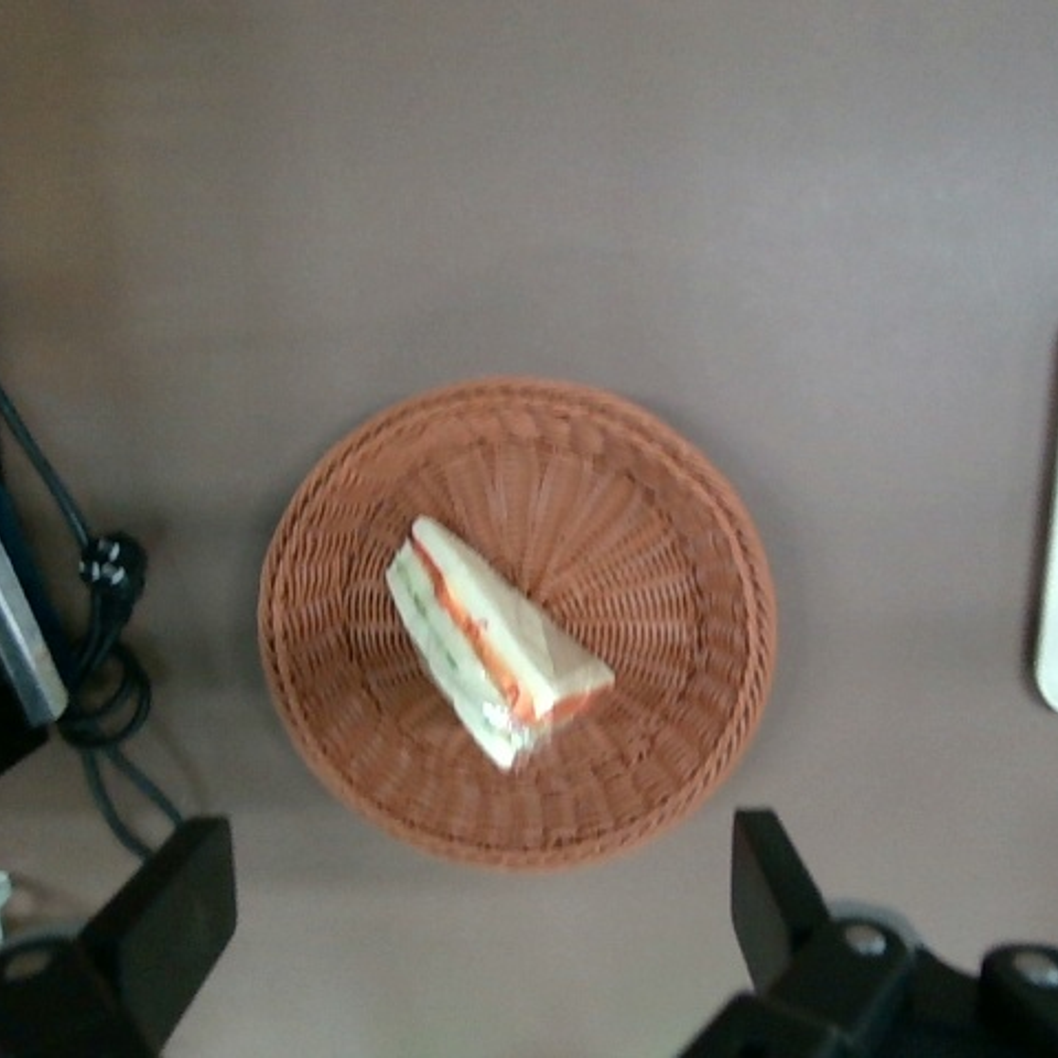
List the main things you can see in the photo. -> There is a sandwich in a round wicker basket, a coiled dark cable with a plug, black gripper fingers, and parts of other objects at the edges.
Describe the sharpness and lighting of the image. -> The image is slightly soft and grainy, with dim, fairly even lighting.
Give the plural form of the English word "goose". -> Geese
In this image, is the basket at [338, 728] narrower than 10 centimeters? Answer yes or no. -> no
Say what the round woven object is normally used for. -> It is normally used for holding or serving things such as bread or fruit.
